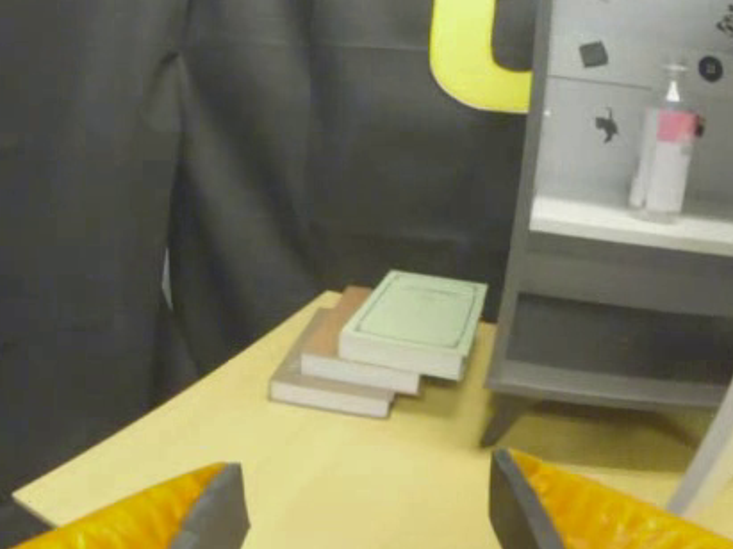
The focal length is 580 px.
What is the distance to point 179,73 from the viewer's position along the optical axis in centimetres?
110.6

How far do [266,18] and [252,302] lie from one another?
697mm

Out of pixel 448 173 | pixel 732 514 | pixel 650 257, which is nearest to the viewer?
pixel 732 514

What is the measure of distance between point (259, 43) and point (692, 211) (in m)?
0.896

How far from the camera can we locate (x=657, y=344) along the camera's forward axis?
72.0cm

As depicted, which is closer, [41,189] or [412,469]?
[412,469]

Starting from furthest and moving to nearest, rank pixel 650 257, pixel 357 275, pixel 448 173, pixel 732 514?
1. pixel 357 275
2. pixel 448 173
3. pixel 650 257
4. pixel 732 514

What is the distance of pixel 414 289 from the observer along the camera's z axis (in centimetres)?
94.8

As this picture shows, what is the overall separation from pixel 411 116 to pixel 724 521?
3.053 ft

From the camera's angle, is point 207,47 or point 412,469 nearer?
point 412,469

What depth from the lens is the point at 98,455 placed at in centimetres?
62.2

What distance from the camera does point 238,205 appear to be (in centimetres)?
118.3

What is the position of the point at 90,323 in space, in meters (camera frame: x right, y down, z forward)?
(-0.556, 0.131, 1.059)

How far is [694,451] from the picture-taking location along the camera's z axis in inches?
26.88

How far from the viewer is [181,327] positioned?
131.3cm

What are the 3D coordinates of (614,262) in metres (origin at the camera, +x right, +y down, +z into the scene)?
(0.389, -0.010, 0.838)

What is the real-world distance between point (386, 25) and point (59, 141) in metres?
0.677

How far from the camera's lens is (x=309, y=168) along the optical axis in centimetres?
114.0

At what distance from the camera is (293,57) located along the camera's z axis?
107.2cm

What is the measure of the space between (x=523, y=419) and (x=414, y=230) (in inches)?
19.33

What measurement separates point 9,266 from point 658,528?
1055 mm

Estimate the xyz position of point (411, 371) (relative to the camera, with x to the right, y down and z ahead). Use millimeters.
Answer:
(61, 154, 777)

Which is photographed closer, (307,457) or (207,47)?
(307,457)
